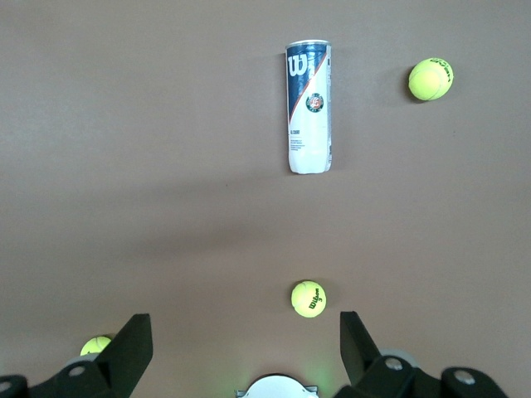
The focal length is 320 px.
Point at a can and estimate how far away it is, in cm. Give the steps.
Pixel: (309, 57)
Endpoints: (308, 40), (309, 172)
Apparent size = √((309 - 308)² + (172 - 40)²) = 132 px
Actual size ≈ 20.8 cm
Distance from the camera = focal length × actual size / apparent size = 320 × 20.8 / 132 = 50.4 cm
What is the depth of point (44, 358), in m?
0.722
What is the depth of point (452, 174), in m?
0.603
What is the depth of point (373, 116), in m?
0.582
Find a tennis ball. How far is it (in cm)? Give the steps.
Pixel: (432, 75)
Endpoints: (431, 58), (431, 99)
Apparent size = 99 - 58 = 41 px
Actual size ≈ 6.5 cm
Distance from the camera = focal length × actual size / apparent size = 320 × 6.5 / 41 = 50.7 cm
